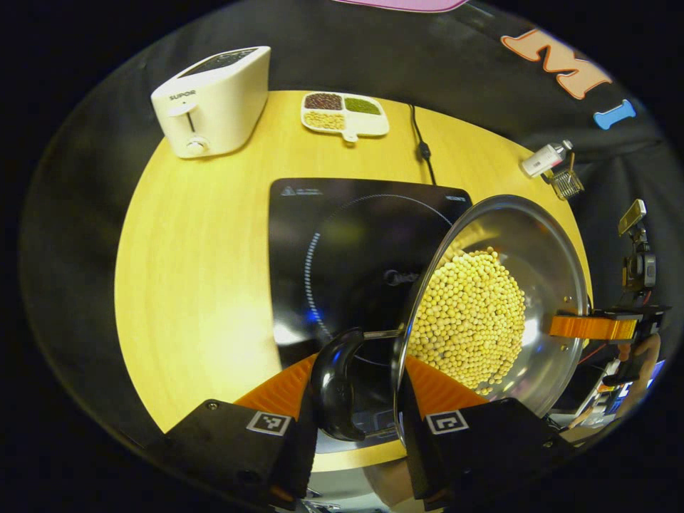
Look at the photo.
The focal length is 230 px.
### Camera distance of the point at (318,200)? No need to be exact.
The estimated depth of the point at (318,200) from the camera is 23 cm.

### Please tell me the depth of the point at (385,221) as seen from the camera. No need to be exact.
The scene depth at the point at (385,221) is 24 cm.

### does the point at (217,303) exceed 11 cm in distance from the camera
Yes.

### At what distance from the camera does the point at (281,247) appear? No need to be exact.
The point at (281,247) appears at a camera distance of 21 cm.

